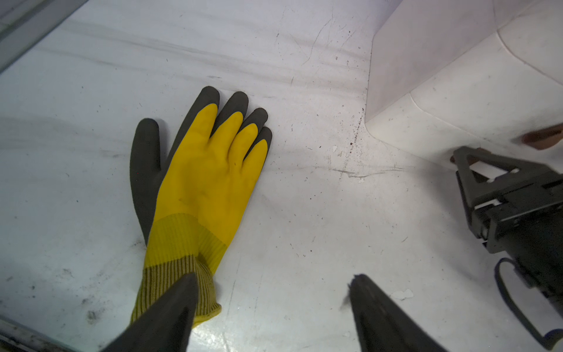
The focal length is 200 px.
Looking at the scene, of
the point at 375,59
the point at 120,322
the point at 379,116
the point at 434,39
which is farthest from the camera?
the point at 375,59

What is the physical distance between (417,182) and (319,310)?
22.2 centimetres

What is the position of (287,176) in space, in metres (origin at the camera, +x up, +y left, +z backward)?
(-0.004, -0.012, -0.247)

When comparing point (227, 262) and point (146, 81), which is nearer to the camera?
point (227, 262)

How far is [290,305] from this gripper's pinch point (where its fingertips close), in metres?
0.146

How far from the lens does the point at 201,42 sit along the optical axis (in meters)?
0.259

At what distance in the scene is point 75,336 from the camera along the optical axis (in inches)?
6.52

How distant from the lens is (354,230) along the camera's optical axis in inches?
9.99

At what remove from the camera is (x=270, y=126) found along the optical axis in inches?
10.11

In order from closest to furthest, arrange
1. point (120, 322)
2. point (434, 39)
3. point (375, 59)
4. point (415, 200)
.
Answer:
point (120, 322) → point (434, 39) → point (415, 200) → point (375, 59)

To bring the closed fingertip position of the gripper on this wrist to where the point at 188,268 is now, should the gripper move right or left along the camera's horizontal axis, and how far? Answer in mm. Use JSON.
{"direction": "left", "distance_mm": 73}

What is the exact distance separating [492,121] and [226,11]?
1.145ft

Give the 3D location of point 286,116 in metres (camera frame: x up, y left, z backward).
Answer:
(0.072, -0.012, -0.266)

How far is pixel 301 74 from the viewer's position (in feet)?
0.945

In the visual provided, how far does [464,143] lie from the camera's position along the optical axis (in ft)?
0.832

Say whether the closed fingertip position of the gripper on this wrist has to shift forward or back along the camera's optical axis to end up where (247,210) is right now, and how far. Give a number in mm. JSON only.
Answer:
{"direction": "forward", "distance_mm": 130}

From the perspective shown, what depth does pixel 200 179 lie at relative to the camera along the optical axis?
197 mm

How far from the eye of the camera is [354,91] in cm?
30.6

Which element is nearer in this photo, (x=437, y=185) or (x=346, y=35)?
(x=437, y=185)

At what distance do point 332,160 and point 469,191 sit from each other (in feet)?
0.517

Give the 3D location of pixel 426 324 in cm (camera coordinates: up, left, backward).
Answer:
(-17.9, -18.9, -24.9)

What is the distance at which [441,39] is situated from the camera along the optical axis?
0.202m

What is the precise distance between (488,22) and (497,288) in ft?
1.114

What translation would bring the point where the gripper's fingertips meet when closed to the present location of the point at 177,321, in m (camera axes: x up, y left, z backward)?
(-0.005, 0.040, 0.017)

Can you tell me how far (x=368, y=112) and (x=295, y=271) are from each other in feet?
0.757

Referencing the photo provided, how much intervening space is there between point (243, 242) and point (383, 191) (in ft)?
0.663
